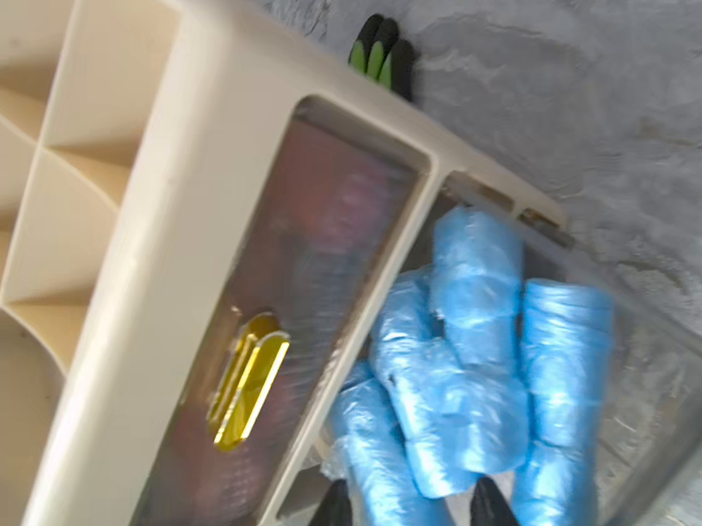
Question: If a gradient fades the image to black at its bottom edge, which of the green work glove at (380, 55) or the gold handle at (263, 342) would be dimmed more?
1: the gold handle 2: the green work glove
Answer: 1

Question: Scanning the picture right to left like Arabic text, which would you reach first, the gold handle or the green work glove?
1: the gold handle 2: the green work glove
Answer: 2

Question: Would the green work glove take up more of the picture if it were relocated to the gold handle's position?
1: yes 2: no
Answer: 1

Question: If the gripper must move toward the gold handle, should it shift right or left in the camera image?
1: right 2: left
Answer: 2

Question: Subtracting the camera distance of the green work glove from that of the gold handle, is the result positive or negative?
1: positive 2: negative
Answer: 2

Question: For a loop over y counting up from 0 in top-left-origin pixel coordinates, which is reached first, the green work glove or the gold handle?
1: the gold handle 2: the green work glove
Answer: 2

